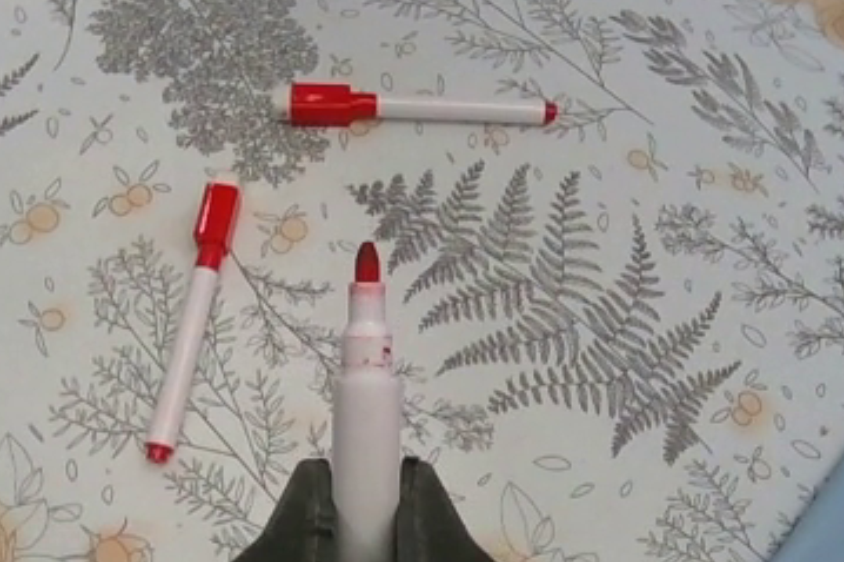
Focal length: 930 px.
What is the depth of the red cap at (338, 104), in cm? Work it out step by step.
True size ≈ 3.4 cm
Edge pixels: (290, 104), (377, 104)
Size in pixels = 377 - 290 = 87 px
Depth = focal length · true size / size in pixels = 930 · 3.4 / 87 = 36.3 cm
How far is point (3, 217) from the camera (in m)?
0.34
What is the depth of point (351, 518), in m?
0.12
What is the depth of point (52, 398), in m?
0.32
